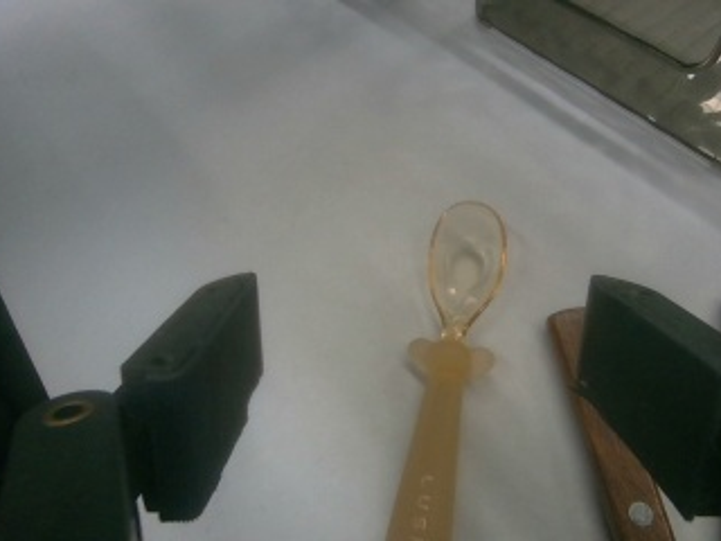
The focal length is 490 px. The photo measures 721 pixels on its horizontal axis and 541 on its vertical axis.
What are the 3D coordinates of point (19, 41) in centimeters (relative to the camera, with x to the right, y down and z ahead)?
(-19.6, -13.1, 28.5)

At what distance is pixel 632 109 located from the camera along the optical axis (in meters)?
0.202

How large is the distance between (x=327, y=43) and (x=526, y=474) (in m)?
0.219

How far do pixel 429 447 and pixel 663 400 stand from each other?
0.254 ft

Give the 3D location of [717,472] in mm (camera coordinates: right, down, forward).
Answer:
(50, 28, 66)

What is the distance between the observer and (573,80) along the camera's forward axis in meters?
0.219

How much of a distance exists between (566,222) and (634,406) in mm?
117

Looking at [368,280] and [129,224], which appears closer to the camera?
[368,280]

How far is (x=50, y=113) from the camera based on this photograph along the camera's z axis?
251 mm

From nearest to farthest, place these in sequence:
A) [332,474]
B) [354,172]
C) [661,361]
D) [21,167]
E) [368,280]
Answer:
[661,361]
[332,474]
[368,280]
[354,172]
[21,167]

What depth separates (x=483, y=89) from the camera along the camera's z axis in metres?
0.223

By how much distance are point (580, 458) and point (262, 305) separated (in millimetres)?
118

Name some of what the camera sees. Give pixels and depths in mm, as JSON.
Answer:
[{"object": "amber plastic spoon", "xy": [451, 339], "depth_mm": 162}]

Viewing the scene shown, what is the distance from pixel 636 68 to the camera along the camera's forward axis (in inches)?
7.41

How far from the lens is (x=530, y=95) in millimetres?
218

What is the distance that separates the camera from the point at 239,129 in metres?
0.230

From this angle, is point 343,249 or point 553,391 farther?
point 343,249

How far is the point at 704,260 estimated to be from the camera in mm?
170
